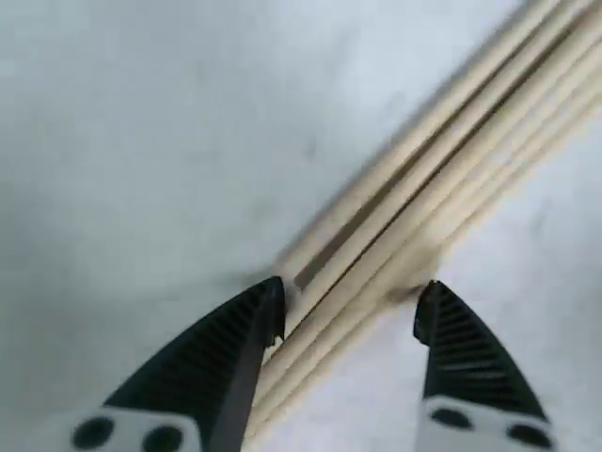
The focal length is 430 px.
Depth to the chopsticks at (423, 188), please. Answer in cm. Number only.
12.6
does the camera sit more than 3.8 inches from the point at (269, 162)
yes
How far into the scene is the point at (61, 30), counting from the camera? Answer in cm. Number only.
11.9
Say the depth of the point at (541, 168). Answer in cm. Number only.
12.2
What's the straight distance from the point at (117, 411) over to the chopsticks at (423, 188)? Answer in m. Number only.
0.096
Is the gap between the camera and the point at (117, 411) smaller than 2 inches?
no
